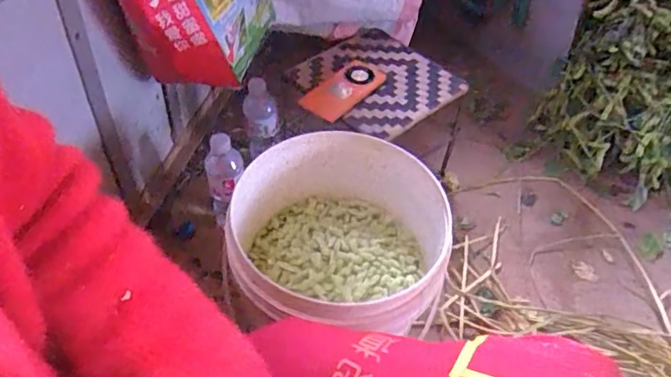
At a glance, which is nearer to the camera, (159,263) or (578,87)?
(159,263)

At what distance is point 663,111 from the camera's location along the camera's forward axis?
106.5cm

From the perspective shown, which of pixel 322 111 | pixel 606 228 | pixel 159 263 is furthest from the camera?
pixel 606 228

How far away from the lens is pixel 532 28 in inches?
45.90

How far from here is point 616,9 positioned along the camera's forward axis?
105.9 centimetres

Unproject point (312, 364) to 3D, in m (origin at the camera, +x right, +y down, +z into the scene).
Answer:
(-0.016, 0.124, 0.392)

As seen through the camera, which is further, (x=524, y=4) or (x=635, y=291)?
(x=524, y=4)

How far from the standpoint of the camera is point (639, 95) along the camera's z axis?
1069mm

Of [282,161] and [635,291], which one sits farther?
[635,291]

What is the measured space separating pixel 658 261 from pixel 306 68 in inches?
28.57

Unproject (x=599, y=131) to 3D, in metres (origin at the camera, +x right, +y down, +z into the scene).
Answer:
(0.507, -0.110, 1.074)

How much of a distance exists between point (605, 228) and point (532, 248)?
147 mm

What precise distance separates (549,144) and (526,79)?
0.15 m

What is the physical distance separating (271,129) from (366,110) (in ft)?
0.70

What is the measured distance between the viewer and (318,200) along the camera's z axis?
2.708 ft

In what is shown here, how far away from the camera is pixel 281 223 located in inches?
31.76

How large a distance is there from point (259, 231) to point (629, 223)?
718 mm

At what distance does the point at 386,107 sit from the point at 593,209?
0.48 metres

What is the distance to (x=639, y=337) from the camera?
2.895 feet

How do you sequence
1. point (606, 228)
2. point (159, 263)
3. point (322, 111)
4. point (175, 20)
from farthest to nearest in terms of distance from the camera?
point (606, 228) > point (322, 111) > point (175, 20) > point (159, 263)

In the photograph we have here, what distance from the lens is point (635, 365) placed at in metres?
0.87

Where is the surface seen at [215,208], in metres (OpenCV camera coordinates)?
(-0.220, 0.037, 1.028)

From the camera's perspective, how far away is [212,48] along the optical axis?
29.83 inches
